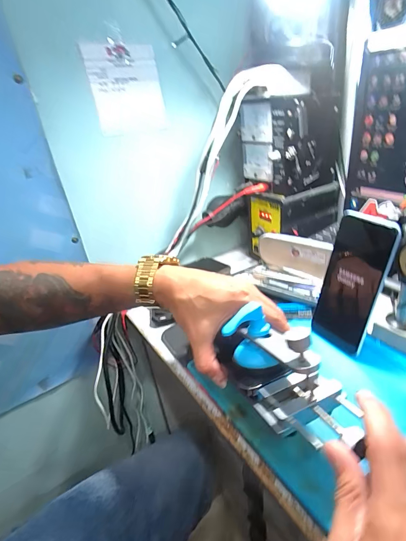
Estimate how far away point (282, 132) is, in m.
0.493
